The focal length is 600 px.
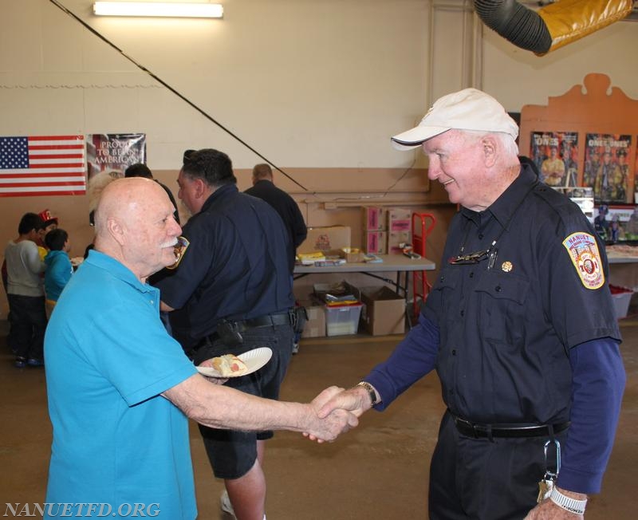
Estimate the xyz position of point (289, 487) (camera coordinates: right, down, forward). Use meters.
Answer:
(-0.17, 1.32, 3.47)

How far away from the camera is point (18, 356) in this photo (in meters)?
5.82

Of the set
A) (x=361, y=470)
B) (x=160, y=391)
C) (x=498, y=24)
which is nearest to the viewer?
(x=160, y=391)

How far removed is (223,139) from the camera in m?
7.27

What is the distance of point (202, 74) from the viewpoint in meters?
7.14

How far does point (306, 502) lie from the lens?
10.9 ft

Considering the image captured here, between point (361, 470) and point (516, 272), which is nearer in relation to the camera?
point (516, 272)

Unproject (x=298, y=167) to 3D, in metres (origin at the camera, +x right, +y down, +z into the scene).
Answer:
(-0.25, -1.16, 7.48)

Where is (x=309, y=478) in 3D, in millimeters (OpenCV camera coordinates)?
(-59, 1303, 3568)

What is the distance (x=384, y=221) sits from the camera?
7.34 m

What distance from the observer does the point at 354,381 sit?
529 centimetres

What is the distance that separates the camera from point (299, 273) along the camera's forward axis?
6.53 m

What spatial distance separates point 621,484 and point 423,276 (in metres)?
3.85

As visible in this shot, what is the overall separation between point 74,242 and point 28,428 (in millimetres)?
3337

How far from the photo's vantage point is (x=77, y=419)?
1618 millimetres

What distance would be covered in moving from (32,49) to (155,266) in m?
6.28

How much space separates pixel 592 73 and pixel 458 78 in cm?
186

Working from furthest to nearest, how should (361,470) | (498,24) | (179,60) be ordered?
(179,60) > (498,24) > (361,470)

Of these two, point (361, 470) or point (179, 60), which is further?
point (179, 60)

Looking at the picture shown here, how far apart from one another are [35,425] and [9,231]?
11.6 feet

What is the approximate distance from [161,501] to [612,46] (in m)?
8.36

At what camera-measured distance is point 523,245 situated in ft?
5.52

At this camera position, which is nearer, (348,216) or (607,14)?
(607,14)
